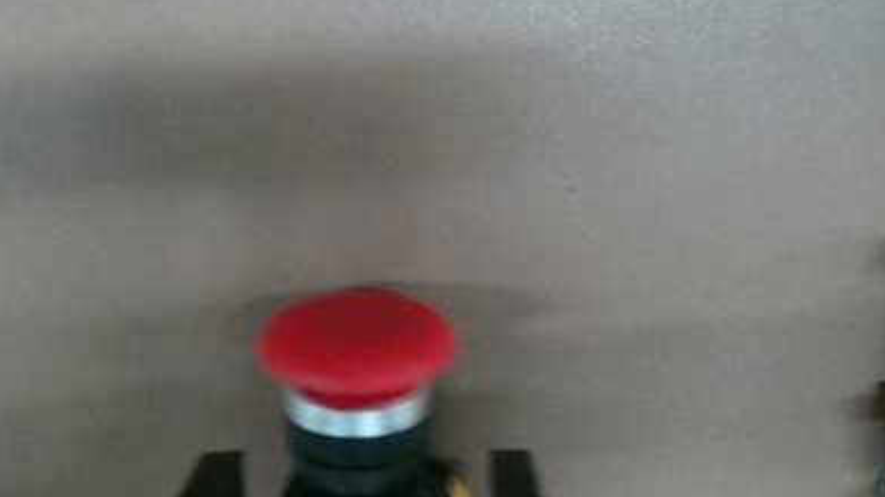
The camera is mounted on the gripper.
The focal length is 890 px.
Could you tell me the width of the red cap?
a) 0.037 meters
b) 0.017 meters
c) 0.025 meters
d) 0.011 meters
a

